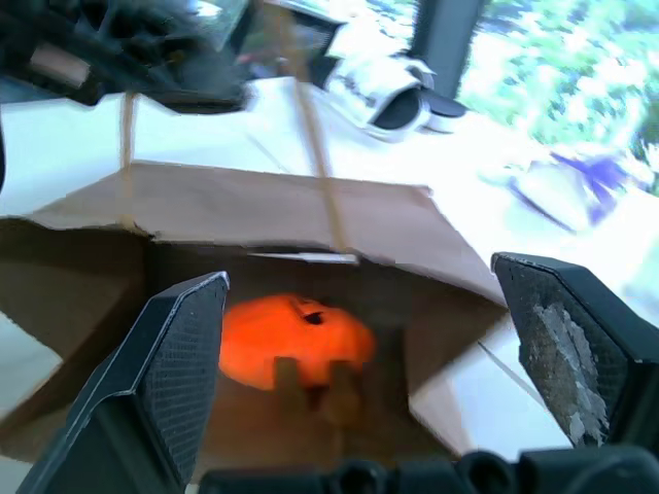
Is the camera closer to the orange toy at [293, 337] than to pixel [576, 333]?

no

